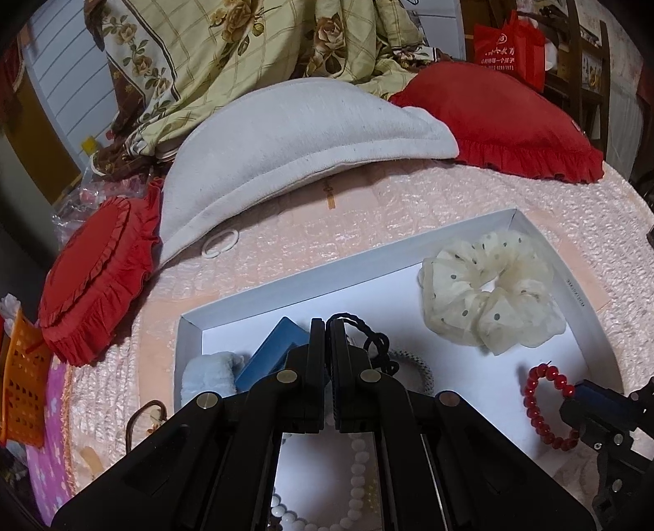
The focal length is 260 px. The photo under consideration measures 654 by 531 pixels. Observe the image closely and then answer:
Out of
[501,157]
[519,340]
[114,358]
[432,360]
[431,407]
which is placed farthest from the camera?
[501,157]

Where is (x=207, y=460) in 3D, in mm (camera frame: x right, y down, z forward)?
(-31, 51, 47)

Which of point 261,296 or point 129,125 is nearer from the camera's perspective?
point 261,296

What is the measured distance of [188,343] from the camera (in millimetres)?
200

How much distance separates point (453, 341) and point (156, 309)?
30.0 centimetres

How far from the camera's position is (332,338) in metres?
0.103

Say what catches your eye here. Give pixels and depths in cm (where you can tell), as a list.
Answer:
- white pillow (294,132): 24.8 cm
- white box tray (191,339): 20.7 cm
- black braided cord (369,331)
- blue box (270,352): 16.8 cm
- cream dotted scrunchie (489,290)
- orange basket (22,385)

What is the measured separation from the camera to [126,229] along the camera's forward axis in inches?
10.14

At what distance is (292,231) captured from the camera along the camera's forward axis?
0.913 ft

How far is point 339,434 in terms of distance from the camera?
0.148m

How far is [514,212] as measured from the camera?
191mm

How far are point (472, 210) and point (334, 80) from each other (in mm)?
292

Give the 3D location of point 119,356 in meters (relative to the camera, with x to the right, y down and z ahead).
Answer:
(-0.266, 0.116, 0.230)

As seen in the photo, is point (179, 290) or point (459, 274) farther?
point (179, 290)

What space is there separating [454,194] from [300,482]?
0.312 meters

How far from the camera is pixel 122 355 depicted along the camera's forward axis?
0.231 meters

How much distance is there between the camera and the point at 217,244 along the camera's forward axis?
0.988ft

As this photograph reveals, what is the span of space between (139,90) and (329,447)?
3.215 feet
